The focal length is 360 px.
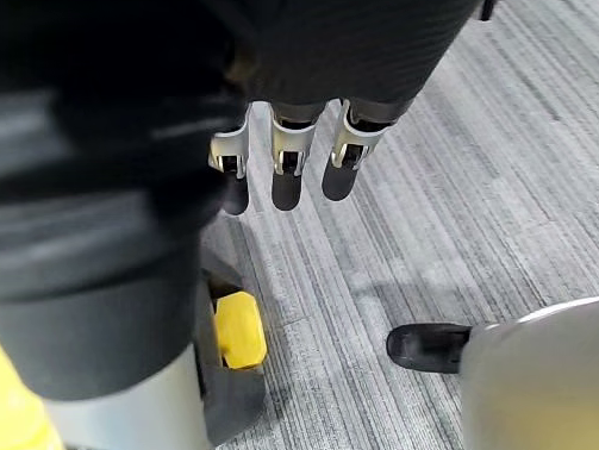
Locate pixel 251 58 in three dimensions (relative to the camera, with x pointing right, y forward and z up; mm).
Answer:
(-8, 60, 28)

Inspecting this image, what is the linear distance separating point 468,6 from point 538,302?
58.2 cm

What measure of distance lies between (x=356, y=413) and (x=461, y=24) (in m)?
0.565

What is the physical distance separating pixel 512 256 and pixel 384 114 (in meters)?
0.544

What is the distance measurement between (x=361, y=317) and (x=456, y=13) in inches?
21.48

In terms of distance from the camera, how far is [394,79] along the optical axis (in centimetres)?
8.0

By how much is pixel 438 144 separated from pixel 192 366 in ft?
2.120

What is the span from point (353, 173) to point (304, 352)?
47.0 centimetres

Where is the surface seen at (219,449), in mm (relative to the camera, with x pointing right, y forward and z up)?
(-127, 560, -357)

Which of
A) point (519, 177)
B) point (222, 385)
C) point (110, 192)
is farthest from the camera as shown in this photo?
point (519, 177)

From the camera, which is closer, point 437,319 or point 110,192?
point 110,192

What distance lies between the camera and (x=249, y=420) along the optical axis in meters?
0.522

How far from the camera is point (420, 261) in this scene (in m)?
0.585

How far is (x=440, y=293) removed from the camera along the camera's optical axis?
56.6 cm

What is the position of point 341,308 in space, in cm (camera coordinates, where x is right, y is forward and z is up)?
(6.5, 58.5, -13.5)

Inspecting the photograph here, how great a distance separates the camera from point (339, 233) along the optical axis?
0.624m

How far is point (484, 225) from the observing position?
0.585 metres

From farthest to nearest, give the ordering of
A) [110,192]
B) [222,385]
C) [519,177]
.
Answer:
[519,177] > [222,385] > [110,192]

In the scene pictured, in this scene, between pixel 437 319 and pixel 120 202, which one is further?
pixel 437 319

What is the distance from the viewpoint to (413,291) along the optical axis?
0.573 metres

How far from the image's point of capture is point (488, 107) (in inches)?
25.31

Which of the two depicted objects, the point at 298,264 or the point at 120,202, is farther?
the point at 298,264

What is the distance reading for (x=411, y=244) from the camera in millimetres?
595
